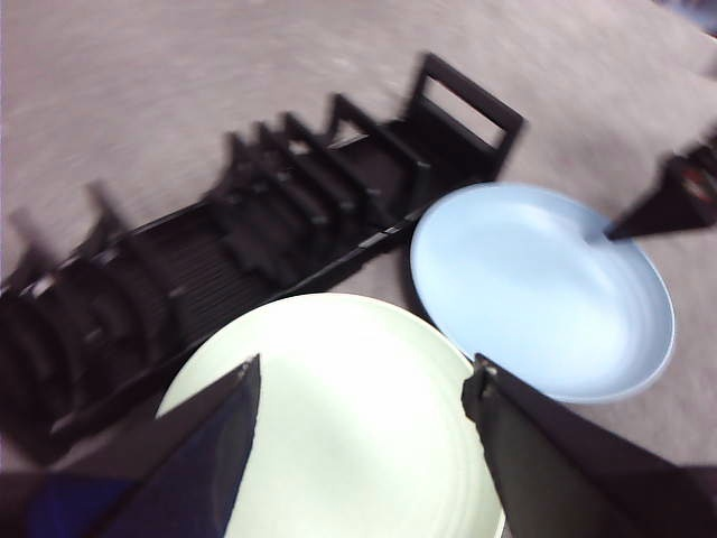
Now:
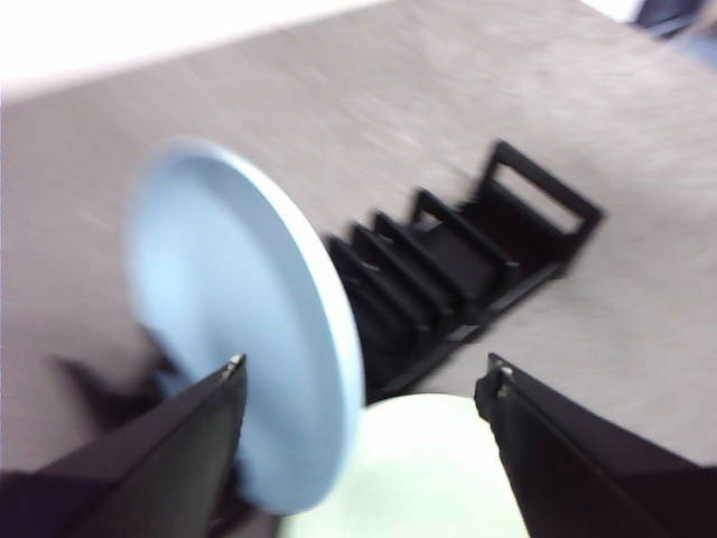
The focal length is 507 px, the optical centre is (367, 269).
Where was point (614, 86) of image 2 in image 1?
[563, 22]
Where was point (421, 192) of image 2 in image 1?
[337, 97]
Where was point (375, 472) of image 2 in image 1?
[273, 370]
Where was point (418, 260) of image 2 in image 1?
[325, 159]
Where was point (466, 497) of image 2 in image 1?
[365, 394]
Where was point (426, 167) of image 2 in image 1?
[359, 90]
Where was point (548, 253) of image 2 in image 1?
[473, 170]
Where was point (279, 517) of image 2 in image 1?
hidden
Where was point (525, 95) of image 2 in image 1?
[470, 27]
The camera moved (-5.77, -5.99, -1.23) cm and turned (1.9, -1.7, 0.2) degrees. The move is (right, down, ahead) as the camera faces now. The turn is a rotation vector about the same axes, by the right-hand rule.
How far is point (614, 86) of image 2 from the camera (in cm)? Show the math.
In image 1: (563, 22)
Lens distortion: small
With the camera's turn undone = (563, 22) rotated by (-1.9, 1.7, -0.2) degrees = (576, 39)
Parallax in y = 39 − 86 = -47 px
Pixels from centre = 39 − 269 = -230 px
Depth = (focal length × move down − pixels from centre × move ahead) / parallax = (507 × (-5.99) − (-230) × (-1.23)) / (-47) = (-3036.93 − 282.9) / (-47) = -3319.83 / (-47) = 70.6 cm
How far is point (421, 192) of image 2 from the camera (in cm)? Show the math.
In image 1: (337, 97)
Lens distortion: small
With the camera's turn undone = (337, 97) rotated by (-1.9, 1.7, -0.2) degrees = (352, 116)
Parallax in y = 116 − 192 = -76 px
Pixels from centre = 116 − 269 = -153 px
Depth = (focal length × move down − pixels from centre × move ahead) / parallax = (507 × (-5.99) − (-153) × (-1.23)) / (-76) = (-3036.93 − 188.19) / (-76) = -3225.12 / (-76) = 42.4 cm
